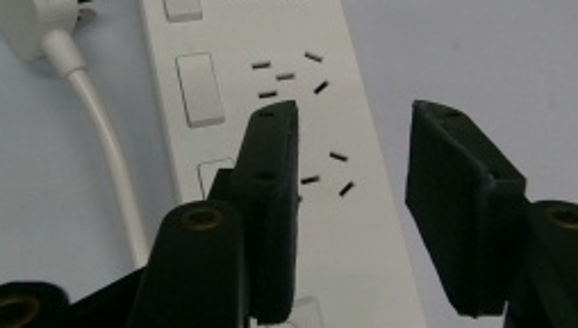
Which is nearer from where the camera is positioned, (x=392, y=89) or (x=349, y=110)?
(x=349, y=110)

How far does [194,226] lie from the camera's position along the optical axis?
0.07m

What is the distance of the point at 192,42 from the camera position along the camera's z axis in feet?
0.65

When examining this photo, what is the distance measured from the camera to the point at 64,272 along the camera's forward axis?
19.6 cm

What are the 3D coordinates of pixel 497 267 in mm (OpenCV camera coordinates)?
(34, 17, 79)

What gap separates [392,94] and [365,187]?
62mm

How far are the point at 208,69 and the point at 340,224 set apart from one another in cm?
8.0

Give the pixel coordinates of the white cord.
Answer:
[105, 140]

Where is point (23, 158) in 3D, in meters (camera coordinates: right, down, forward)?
(-0.103, -0.003, 0.200)

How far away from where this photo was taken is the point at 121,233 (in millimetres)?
203

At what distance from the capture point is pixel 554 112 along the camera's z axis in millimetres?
259

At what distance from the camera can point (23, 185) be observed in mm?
198

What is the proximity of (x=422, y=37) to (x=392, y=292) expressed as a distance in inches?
5.15

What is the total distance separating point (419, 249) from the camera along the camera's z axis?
22.9 cm

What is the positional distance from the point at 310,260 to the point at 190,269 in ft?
0.43

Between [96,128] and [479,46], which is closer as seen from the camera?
[96,128]

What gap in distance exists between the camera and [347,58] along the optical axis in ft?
0.69
